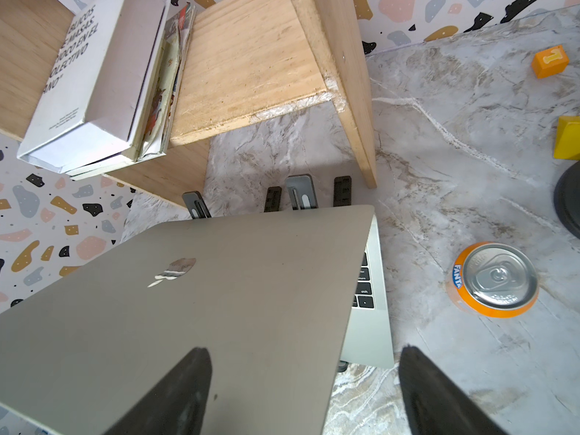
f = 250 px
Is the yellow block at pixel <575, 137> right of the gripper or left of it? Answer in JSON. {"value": "right"}
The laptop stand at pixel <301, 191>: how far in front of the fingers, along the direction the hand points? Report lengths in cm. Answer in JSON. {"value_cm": 18.5}
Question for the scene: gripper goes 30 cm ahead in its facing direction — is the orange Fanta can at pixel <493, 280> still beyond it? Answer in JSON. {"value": false}
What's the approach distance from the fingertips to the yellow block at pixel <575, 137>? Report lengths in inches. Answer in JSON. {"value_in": 9.9}
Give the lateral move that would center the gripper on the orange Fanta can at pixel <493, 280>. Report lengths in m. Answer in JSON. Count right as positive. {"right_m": 0.163}
